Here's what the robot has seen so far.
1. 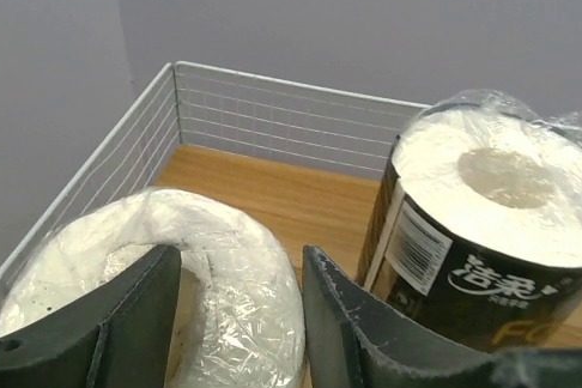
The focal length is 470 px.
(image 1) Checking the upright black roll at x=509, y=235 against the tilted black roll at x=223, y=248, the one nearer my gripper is the tilted black roll.
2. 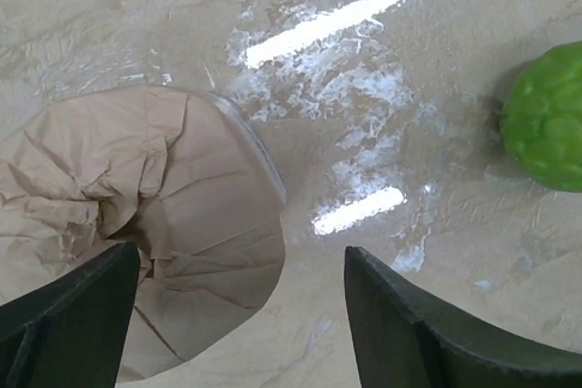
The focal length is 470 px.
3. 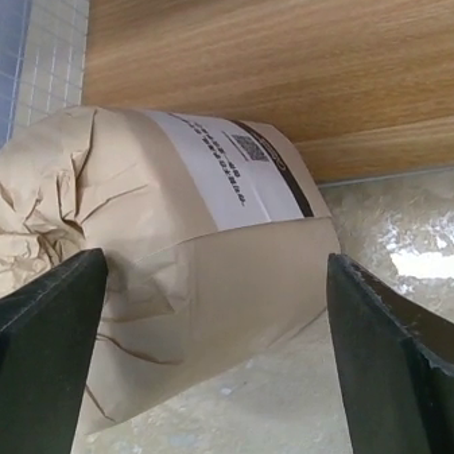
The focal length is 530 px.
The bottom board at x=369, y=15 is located 6 in from the end effector's fingertips.
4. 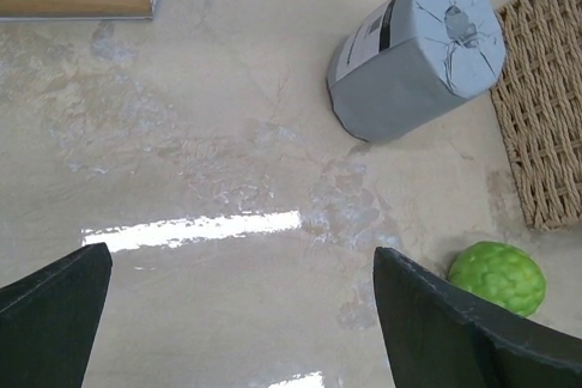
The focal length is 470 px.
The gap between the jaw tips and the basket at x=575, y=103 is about 17 in.
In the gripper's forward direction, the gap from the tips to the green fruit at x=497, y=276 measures 4 in.
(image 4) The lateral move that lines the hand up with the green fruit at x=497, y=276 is 8 in to the right.
